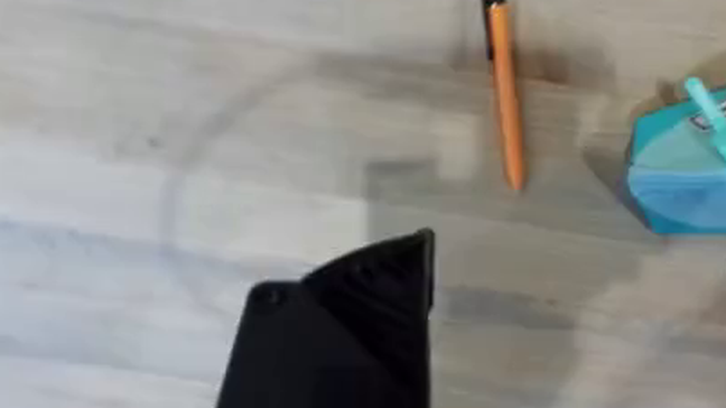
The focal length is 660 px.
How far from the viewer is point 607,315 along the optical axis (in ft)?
1.347

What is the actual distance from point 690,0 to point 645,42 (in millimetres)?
37

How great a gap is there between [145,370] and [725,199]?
365 mm

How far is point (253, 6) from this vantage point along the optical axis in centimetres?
41.9

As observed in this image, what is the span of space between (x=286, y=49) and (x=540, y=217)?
0.191m

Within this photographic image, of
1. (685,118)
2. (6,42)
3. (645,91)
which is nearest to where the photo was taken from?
(685,118)

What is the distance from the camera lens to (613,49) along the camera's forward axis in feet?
1.304

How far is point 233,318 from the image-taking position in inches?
17.10

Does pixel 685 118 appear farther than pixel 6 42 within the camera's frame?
No

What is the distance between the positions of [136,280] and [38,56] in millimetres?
151

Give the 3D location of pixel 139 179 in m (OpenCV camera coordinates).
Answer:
(-0.139, -0.015, 0.433)

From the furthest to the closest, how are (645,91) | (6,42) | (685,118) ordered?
(6,42), (645,91), (685,118)

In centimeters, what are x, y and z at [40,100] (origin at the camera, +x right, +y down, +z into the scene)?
(-19.8, -6.4, 43.6)

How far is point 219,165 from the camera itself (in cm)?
42.7

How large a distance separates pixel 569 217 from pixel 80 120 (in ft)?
1.028

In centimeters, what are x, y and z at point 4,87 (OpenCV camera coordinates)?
(-22.0, -7.2, 43.7)

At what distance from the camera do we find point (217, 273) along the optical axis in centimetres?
43.3

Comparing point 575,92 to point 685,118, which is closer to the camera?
point 685,118

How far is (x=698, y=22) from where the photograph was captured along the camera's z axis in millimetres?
391

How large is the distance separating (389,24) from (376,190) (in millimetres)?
103

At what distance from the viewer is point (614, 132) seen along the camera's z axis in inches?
15.78

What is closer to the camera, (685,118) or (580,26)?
(685,118)

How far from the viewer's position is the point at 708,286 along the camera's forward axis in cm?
40.2
